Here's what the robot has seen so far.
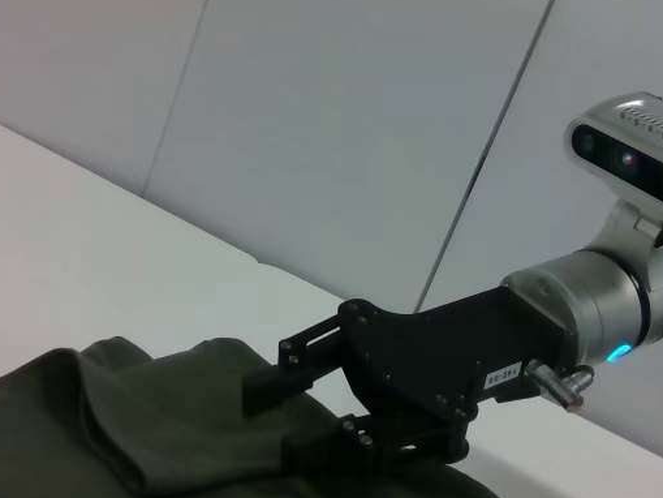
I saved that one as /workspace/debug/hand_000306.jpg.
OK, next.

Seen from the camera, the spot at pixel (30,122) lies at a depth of 105.6 centimetres.
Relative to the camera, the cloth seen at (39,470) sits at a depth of 35.3 centimetres.
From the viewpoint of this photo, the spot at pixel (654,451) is 77.4 centimetres away.
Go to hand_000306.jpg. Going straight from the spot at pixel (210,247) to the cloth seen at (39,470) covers 53.0 centimetres.
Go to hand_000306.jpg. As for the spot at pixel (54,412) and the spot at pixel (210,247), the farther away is the spot at pixel (210,247).
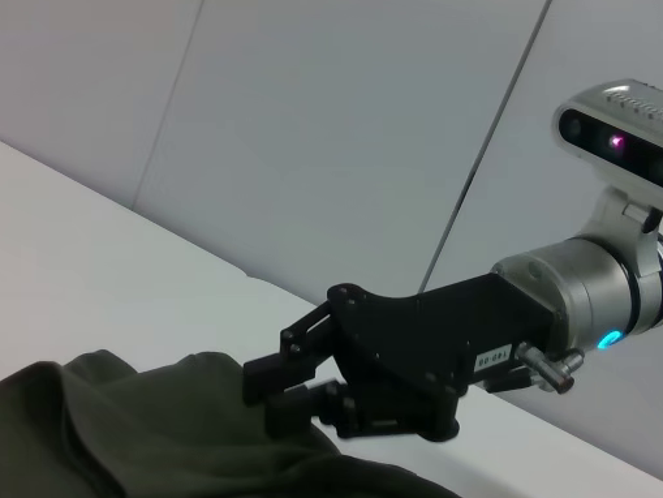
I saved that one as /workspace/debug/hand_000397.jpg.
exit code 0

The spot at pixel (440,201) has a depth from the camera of 84.5 centimetres.
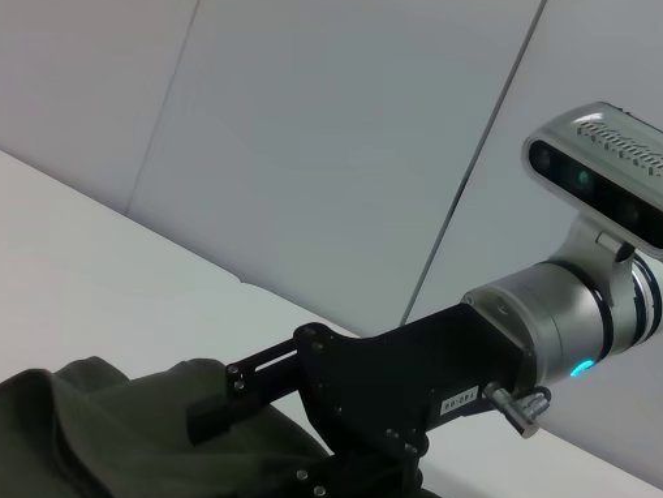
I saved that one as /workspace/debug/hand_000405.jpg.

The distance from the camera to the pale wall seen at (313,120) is 89.4 centimetres.
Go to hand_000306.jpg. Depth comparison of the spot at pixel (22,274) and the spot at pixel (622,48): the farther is the spot at pixel (622,48).
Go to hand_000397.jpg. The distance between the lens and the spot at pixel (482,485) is 55.6 centimetres.
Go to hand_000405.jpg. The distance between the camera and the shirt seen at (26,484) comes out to 34.0 centimetres.
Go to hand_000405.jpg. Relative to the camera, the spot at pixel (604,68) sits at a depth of 79.0 centimetres.
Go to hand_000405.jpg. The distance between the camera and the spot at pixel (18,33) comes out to 104.2 centimetres.
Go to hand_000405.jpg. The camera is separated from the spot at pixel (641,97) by 77.8 centimetres.
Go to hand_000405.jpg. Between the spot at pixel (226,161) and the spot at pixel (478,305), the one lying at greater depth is the spot at pixel (226,161).
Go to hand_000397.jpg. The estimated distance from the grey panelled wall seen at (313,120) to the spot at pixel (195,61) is 17.2 centimetres.
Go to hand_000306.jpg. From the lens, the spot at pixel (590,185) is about 79.7 centimetres away.
